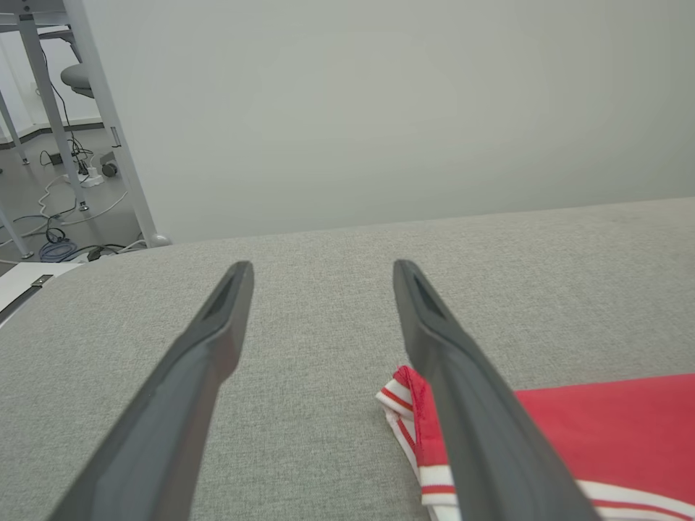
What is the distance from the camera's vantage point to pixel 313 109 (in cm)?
57.4

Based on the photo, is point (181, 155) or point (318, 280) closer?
point (318, 280)

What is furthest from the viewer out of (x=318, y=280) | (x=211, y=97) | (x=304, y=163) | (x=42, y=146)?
(x=42, y=146)

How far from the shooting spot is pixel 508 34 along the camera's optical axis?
0.551 m

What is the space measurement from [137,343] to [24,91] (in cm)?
315.5

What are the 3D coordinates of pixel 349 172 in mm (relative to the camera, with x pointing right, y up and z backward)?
(3, 162, -647)

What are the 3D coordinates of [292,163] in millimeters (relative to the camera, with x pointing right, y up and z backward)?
(-100, 175, -623)

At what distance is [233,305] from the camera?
0.273 ft

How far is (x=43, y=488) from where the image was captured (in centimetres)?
18.8

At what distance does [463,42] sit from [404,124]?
0.146m

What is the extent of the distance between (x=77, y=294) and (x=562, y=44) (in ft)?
2.513

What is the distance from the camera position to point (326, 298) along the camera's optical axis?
0.318m

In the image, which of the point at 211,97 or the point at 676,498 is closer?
the point at 676,498

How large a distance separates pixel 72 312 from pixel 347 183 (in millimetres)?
477

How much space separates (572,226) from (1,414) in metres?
0.579

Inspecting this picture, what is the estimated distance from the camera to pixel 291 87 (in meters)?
0.549

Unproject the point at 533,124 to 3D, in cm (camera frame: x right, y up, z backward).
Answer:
(32.5, 24.0, -64.2)

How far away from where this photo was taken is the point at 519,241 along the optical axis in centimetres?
40.1

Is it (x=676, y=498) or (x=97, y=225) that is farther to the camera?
(x=97, y=225)

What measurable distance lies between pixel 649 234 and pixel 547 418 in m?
0.313

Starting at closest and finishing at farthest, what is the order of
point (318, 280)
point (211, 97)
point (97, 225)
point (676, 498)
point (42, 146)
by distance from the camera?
point (676, 498)
point (318, 280)
point (211, 97)
point (97, 225)
point (42, 146)

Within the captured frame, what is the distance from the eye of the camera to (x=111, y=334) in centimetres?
28.8

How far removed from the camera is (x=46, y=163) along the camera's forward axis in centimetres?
183.8
